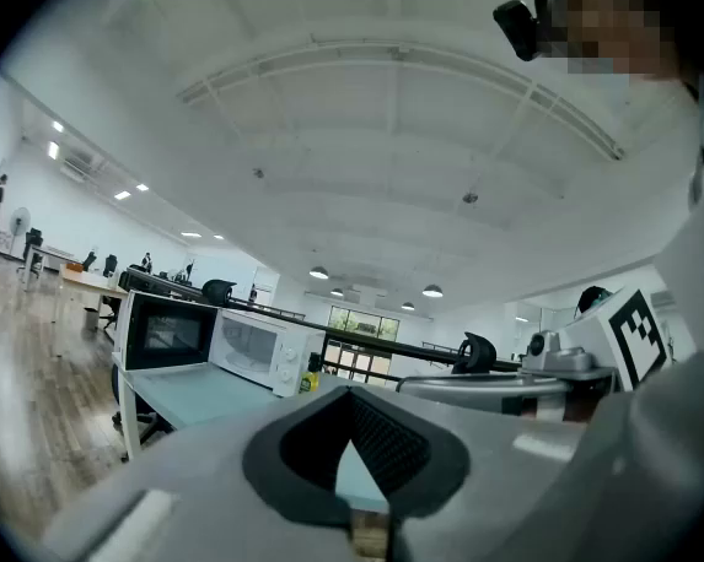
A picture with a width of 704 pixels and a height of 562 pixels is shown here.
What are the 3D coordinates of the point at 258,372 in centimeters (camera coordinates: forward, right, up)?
(59.6, -34.8, -33.9)

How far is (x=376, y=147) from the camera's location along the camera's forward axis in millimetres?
2181

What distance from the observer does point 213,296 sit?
3.315 feet

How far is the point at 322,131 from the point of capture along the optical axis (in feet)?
6.914

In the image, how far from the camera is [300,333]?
1.849ft

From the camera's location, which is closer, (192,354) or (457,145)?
(192,354)

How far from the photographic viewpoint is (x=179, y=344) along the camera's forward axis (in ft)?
1.535

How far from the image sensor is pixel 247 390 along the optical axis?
1.659 feet

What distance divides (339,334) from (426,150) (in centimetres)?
242.3

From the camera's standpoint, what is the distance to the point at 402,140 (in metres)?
2.005

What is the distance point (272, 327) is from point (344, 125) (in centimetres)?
257.5

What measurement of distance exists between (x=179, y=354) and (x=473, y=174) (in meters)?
3.166

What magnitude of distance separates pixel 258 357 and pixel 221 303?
470mm

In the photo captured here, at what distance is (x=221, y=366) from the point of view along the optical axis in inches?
22.80

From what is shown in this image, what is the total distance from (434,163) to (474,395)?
2.805 m

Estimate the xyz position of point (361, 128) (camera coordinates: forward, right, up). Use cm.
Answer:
(199.3, 13.3, 193.7)

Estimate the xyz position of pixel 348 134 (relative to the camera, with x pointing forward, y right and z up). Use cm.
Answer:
(209.4, -3.8, 192.5)

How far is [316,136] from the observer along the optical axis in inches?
85.80

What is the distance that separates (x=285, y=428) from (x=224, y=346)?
2.696ft
